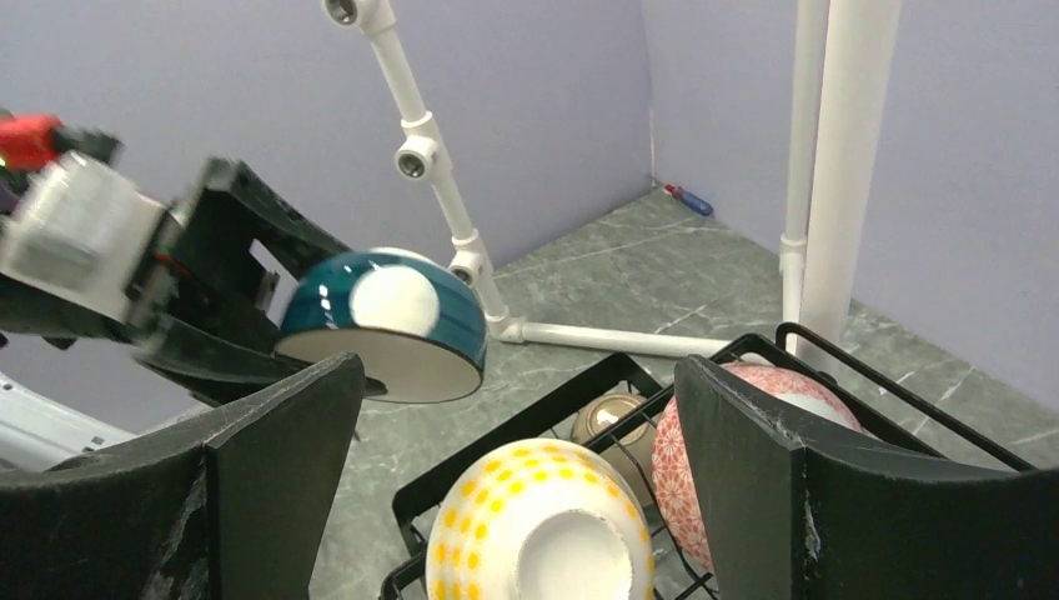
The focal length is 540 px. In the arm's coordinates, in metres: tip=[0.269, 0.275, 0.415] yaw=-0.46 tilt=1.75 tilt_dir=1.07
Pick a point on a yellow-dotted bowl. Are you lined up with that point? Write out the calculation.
Yellow-dotted bowl: pixel (538, 534)
Where the gripper would land if lowered straight down: (591, 577)
Gap right in the image ~ -0.020 m
Gap up in the image ~ 0.013 m
Image right, in the arm's axes = (cos(yaw), sin(yaw)) = (cos(-0.46), sin(-0.46)) = (0.896, -0.444)
Image up, in the arm's axes = (-sin(yaw), cos(yaw)) = (0.444, 0.896)
Move = gap right * image right + gap up * image up = -0.020 * (0.896, -0.444) + 0.013 * (0.444, 0.896) = (-0.012, 0.021) m
Goal = tip + move = (0.269, 0.275) + (-0.012, 0.021) = (0.257, 0.296) m
Distance to move = sqrt((-0.012)**2 + 0.021**2) = 0.024 m
Lined up (within 0.02 m)? 0.024 >= 0.02, so no
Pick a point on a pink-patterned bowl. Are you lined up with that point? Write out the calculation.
Pink-patterned bowl: pixel (674, 506)
Where the gripper would land if lowered straight down: (591, 577)
Gap right in the image ~ 0.041 m
Gap up in the image ~ 0.038 m
Image right, in the arm's axes = (cos(yaw), sin(yaw)) = (cos(-0.46), sin(-0.46)) = (0.896, -0.444)
Image up, in the arm's axes = (-sin(yaw), cos(yaw)) = (0.444, 0.896)
Move = gap right * image right + gap up * image up = 0.041 * (0.896, -0.444) + 0.038 * (0.444, 0.896) = (0.054, 0.016) m
Goal = tip + move = (0.269, 0.275) + (0.054, 0.016) = (0.323, 0.291) m
Distance to move = sqrt(0.054**2 + 0.016**2) = 0.056 m
Lined up (within 0.02 m)? 0.056 >= 0.02, so no
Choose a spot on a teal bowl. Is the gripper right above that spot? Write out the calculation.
Teal bowl: pixel (380, 305)
Where the gripper would land if lowered straight down: (591, 577)
Gap right in the image ~ -0.081 m
Gap up in the image ~ 0.094 m
Image right, in the arm's axes = (cos(yaw), sin(yaw)) = (cos(-0.46), sin(-0.46)) = (0.896, -0.444)
Image up, in the arm's axes = (-sin(yaw), cos(yaw)) = (0.444, 0.896)
Move = gap right * image right + gap up * image up = -0.081 * (0.896, -0.444) + 0.094 * (0.444, 0.896) = (-0.031, 0.120) m
Goal = tip + move = (0.269, 0.275) + (-0.031, 0.120) = (0.238, 0.395) m
Distance to move = sqrt((-0.031)**2 + 0.120**2) = 0.124 m
Lined up (within 0.02 m)? 0.124 >= 0.02, so no
